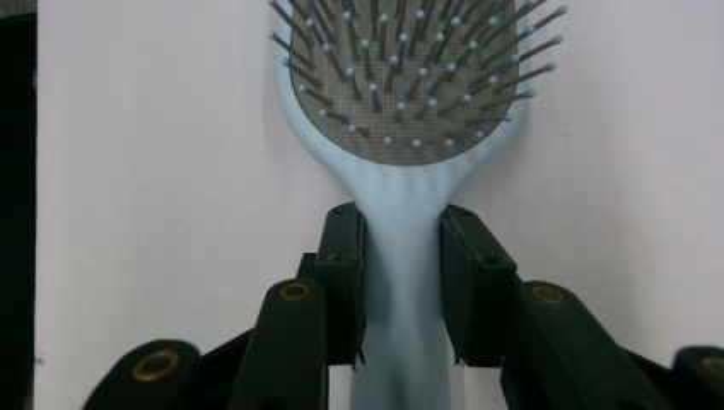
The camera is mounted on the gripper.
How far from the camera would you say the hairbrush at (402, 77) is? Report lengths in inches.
approx. 3.4 inches
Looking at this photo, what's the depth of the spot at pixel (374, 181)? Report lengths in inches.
approx. 3.5 inches
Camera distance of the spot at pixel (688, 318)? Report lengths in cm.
approx. 11.4 centimetres
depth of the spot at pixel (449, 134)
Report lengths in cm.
approx. 8.7 centimetres
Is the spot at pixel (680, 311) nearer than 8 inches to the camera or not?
yes
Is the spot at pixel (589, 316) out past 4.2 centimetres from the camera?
yes
